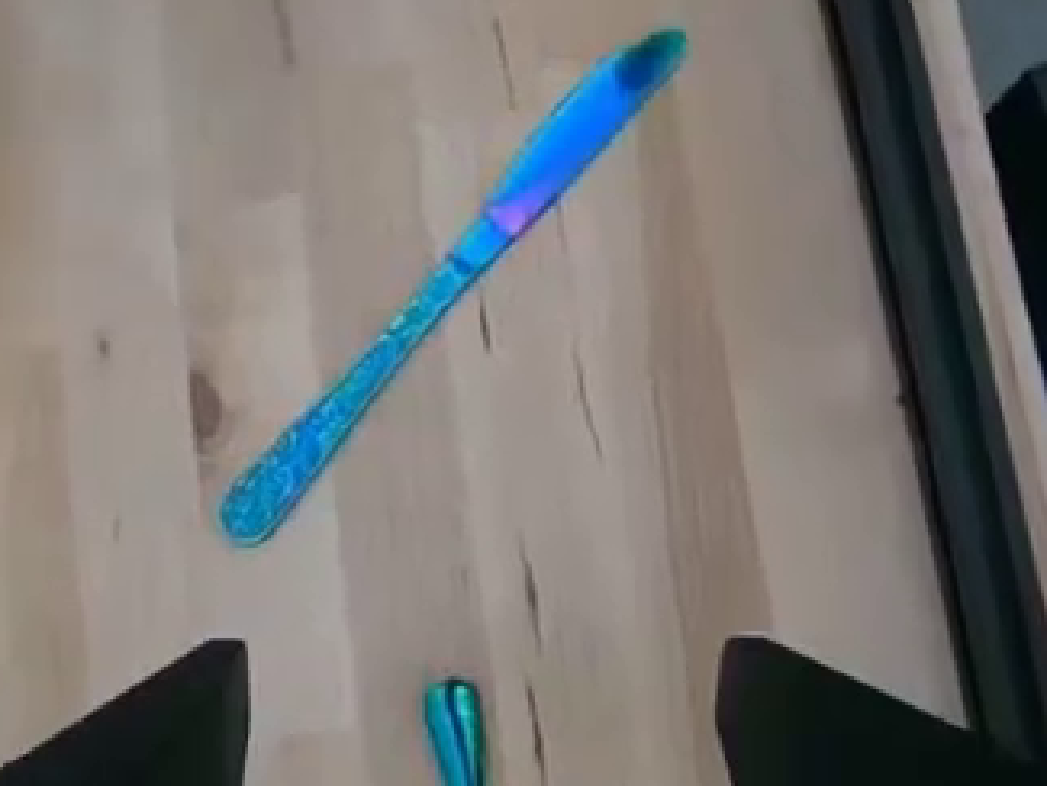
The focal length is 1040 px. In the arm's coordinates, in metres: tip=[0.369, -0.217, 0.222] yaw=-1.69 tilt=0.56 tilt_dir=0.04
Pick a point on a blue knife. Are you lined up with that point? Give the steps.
Blue knife: pixel (442, 278)
Spot straight below the gripper: (486, 693)
Gap right in the picture ≈ -0.012 m
Gap up in the picture ≈ 0.135 m
Picture right, in the arm's axes = (cos(yaw), sin(yaw)) = (cos(-1.69), sin(-1.69)) = (-0.119, -0.993)
Picture up, in the arm's axes = (-sin(yaw), cos(yaw)) = (0.993, -0.119)
Move = gap right × picture right + gap up × picture up = -0.012 × (-0.119, -0.993) + 0.135 × (0.993, -0.119) = (0.135, -0.004) m
Target = tip + move = (0.369, -0.217) + (0.135, -0.004) = (0.504, -0.221) m
Distance to move = √(0.135² + (-0.004)²) = 0.135 m
Lined up (within 0.02 m)? 0.135 ≥ 0.02, so no
